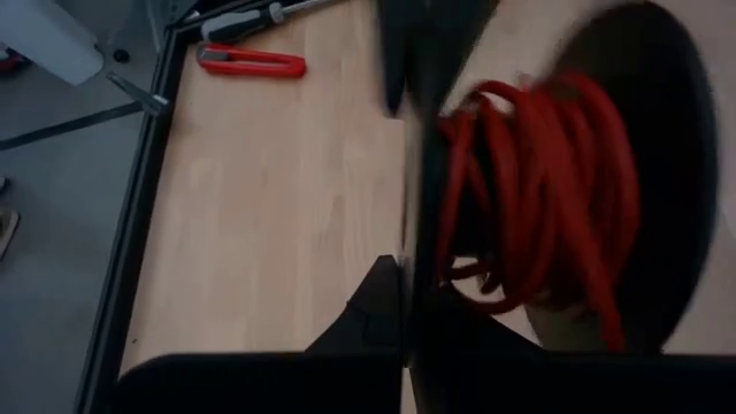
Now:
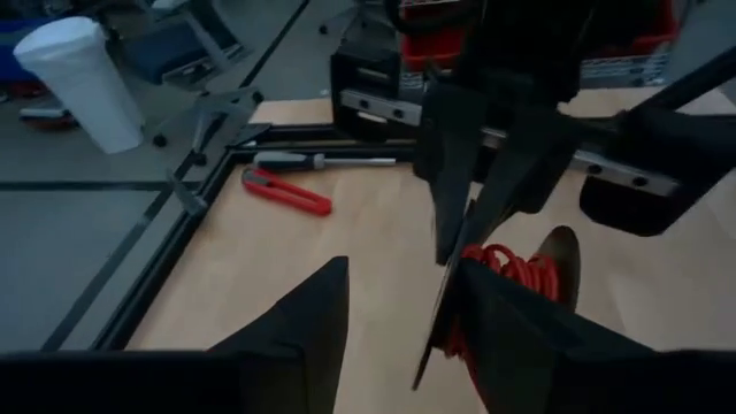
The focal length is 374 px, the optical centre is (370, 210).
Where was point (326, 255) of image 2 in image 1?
[314, 122]
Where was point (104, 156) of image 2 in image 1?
[72, 90]
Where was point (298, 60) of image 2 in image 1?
out of view
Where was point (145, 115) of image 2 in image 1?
[93, 31]
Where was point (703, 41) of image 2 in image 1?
out of view
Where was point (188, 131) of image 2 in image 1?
[145, 36]
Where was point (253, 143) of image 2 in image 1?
[196, 13]
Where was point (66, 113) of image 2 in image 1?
[10, 52]
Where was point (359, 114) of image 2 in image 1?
out of view
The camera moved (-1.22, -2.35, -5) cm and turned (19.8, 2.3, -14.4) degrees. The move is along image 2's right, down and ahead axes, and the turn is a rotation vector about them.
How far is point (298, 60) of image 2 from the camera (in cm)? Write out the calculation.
Same point in image 1: out of view, so can't triangulate
Depth ≈ 274.9 cm
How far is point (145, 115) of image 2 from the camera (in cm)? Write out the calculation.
Same point in image 1: (93, 31)
Lens distortion: small
With the camera's turn undone = (93, 31) rotated by (-19.8, -2.3, 14.4) degrees = (138, 112)
Disparity in x = 138 − 145 = -7 px, too small to triangulate
Depth ≈ 238.1 cm
